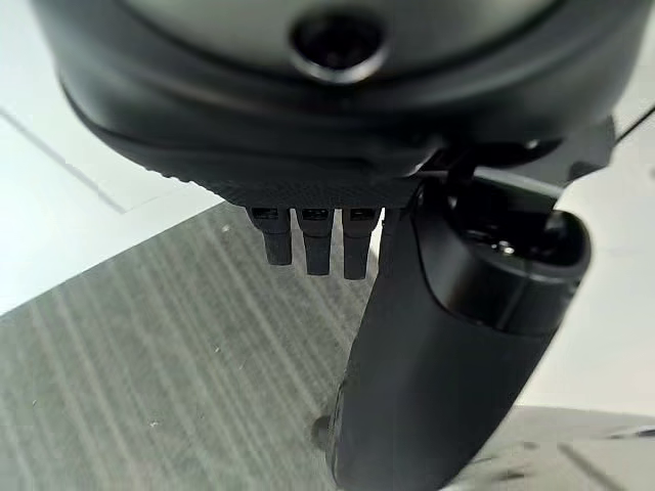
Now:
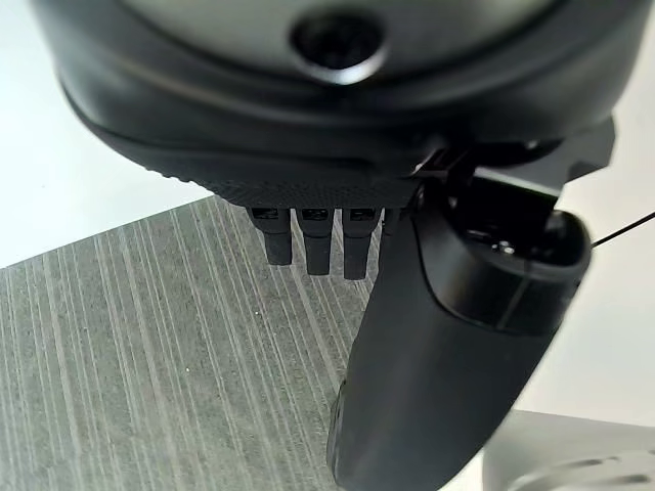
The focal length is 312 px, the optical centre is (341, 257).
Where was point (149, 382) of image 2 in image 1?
[113, 446]
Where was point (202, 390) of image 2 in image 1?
[171, 443]
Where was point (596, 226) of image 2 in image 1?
hidden
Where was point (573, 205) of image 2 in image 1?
hidden
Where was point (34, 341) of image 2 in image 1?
out of view
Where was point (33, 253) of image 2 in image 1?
out of view
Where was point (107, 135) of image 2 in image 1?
on the gripper
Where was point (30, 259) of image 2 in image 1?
out of view
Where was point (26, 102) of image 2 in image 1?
out of view
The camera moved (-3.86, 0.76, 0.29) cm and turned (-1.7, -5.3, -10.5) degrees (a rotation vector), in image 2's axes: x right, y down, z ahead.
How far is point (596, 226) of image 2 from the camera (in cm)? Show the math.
Match in image 1: hidden, so can't triangulate
Depth: about 26.6 cm
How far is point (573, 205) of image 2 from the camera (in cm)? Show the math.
Match in image 1: hidden, so can't triangulate
Depth: about 27.9 cm
